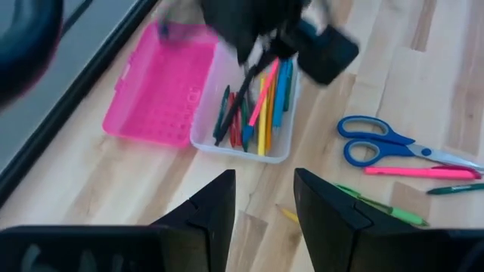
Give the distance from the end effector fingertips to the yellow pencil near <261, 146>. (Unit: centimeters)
22.9 cm

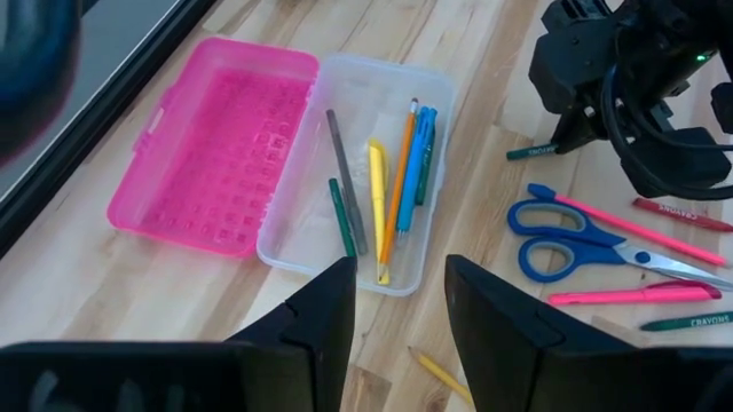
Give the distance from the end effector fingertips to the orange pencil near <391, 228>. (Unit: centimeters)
21.0 cm

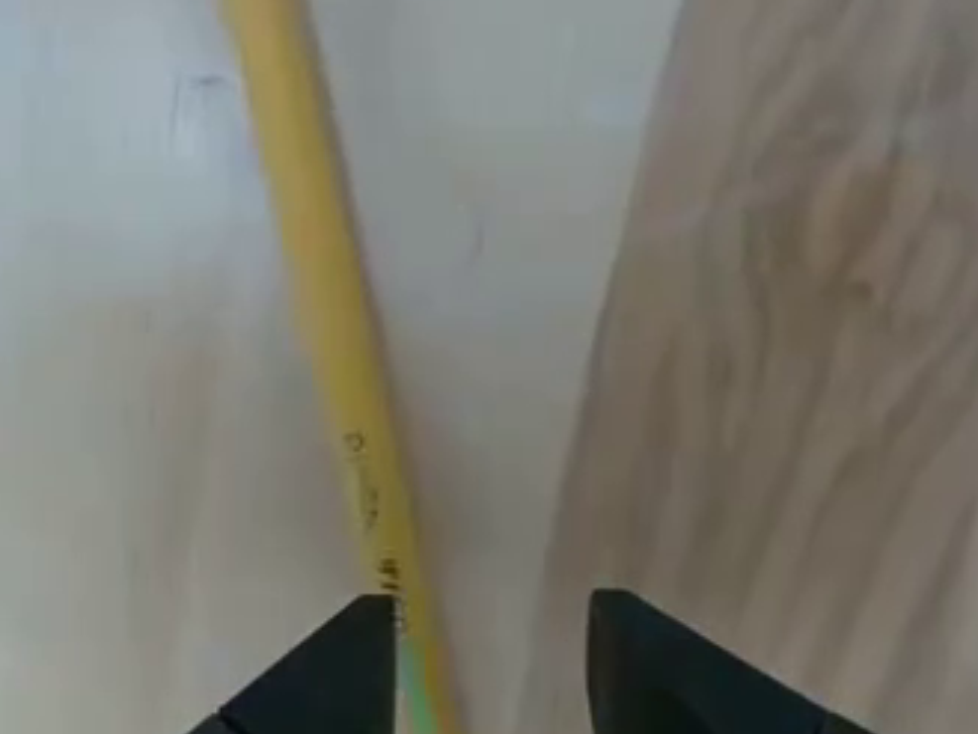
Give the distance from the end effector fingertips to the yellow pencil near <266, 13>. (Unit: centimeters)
7.4 cm

